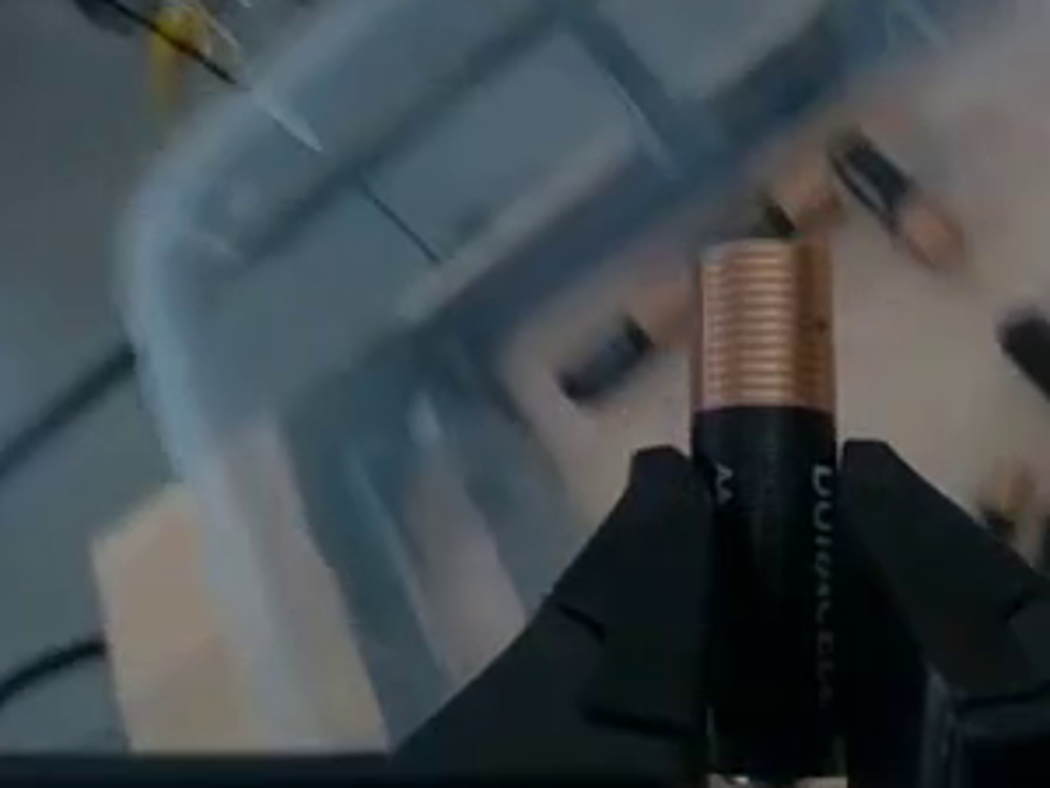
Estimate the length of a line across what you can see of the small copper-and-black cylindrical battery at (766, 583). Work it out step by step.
Actual size ≈ 4.5 cm
Endpoints: (758, 243), (771, 783)
Size in pixels = √((771 − 758)² + (783 − 243)²) = 540 px
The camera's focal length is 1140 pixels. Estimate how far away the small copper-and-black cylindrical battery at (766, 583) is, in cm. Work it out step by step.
Distance = focal length × actual size ÷ size in pixels = 1140 × 4.5 ÷ 540 = 9.5 cm
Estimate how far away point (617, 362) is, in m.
0.359
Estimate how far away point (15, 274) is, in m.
2.059
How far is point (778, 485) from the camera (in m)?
0.094
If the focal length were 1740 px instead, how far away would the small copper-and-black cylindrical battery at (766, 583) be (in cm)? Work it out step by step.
Distance = focal length × actual size ÷ size in pixels = 1740 × 4.5 ÷ 540 = 14.5 cm
